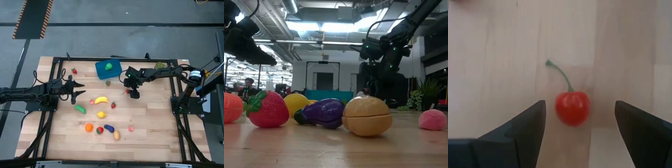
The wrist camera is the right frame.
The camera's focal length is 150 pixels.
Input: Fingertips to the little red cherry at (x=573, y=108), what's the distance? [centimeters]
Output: Around 0.5 cm, I'd say.
